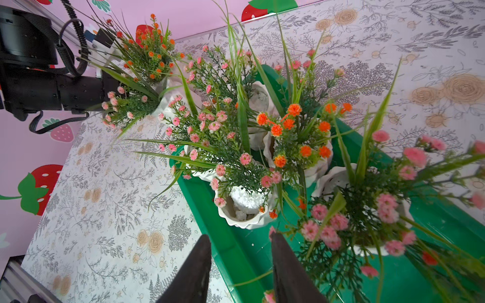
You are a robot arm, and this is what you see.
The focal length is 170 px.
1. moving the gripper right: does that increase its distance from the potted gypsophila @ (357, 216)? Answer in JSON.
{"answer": false}
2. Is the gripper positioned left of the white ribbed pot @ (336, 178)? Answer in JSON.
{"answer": true}
